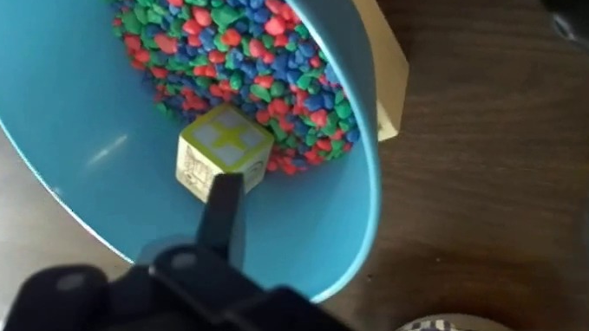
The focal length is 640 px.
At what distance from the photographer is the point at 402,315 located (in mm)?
431

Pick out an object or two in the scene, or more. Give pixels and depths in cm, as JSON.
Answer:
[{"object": "yellow-and-white cube", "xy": [230, 138], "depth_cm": 26.4}]

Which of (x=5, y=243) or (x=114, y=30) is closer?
(x=114, y=30)

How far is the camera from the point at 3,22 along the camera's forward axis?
0.241 m

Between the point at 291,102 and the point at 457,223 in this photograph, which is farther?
the point at 457,223

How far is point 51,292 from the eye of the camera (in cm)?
10.6

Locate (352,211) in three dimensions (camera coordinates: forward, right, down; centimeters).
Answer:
(23.0, 2.1, 1.6)

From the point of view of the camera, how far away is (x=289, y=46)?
238 millimetres

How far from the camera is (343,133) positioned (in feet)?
0.850

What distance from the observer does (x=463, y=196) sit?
14.08 inches

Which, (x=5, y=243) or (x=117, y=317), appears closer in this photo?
(x=117, y=317)

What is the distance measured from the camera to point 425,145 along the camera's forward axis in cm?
34.2

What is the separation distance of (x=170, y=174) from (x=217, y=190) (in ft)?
0.493

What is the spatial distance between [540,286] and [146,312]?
326 mm

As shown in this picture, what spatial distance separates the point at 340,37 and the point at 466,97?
0.513ft

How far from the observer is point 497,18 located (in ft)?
0.949

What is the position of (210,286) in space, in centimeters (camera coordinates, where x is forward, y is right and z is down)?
(10.9, -1.4, 2.0)

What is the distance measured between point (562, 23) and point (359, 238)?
116 millimetres
